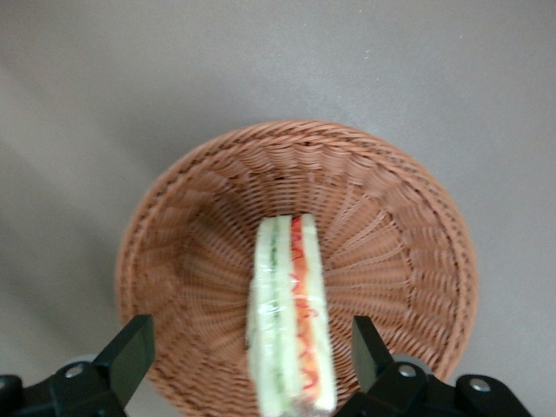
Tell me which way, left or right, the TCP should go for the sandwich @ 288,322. Pretty sure it's right.
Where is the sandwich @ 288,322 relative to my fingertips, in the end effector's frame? It's 1.8 cm to the right, 3.5 cm down and 6.5 cm forward.
